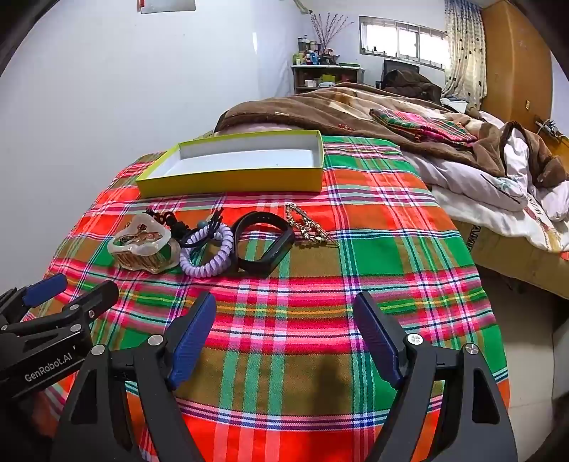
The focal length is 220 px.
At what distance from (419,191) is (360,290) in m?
0.188

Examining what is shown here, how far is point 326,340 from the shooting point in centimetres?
13.5

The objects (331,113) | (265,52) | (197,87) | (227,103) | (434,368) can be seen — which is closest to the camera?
(434,368)

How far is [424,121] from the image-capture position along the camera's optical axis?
0.652 meters

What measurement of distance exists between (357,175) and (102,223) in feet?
1.294

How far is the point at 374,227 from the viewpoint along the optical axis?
8.16 inches

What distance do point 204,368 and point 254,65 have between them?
1.937 meters

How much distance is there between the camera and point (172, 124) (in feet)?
3.211

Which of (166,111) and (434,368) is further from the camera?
(166,111)

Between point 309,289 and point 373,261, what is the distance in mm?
64

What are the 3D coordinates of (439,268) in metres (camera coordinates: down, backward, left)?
(0.028, -0.164, -0.145)

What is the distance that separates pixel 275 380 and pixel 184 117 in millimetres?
1330

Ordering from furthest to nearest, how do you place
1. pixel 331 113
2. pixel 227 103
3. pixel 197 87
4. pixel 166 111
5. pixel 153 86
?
pixel 227 103 > pixel 197 87 > pixel 166 111 > pixel 153 86 > pixel 331 113

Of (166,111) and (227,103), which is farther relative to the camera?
(227,103)

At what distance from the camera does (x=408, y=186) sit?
26.1cm

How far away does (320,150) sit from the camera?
299mm

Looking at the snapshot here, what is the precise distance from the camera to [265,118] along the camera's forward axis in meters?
0.529

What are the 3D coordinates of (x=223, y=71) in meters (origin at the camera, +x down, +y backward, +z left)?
(-1.134, -1.122, 0.404)

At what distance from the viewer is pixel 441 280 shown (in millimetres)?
155

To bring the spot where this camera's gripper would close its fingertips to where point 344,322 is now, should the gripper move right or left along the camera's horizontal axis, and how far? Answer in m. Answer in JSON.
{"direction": "right", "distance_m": 0.043}

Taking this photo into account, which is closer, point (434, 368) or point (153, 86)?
point (434, 368)

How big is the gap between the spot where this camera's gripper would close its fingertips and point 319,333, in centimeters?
3.9

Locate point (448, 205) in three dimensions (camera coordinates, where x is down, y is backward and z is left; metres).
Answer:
(-0.085, -0.434, -0.422)

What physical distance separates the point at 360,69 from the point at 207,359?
8.219ft

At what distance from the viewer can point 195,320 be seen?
85mm

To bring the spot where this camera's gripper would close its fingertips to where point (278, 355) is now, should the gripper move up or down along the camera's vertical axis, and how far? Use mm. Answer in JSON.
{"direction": "down", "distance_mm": 41}

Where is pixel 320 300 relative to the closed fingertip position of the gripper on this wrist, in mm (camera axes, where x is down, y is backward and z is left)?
(10, -31, -28)
